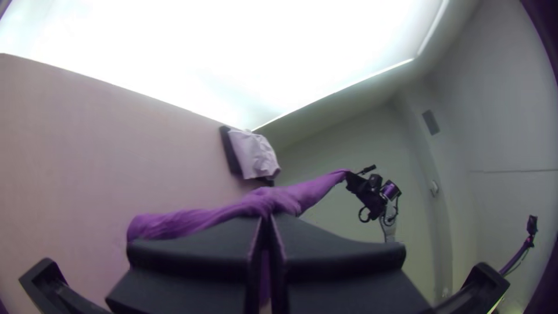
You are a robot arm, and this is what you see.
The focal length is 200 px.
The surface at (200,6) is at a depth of 1.1 feet.
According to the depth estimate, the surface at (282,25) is 1.7 feet from the camera.
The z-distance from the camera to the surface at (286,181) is 7.0 feet.
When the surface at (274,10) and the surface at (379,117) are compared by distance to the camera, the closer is the surface at (274,10).
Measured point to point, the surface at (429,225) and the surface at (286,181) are 5.7 feet apart.
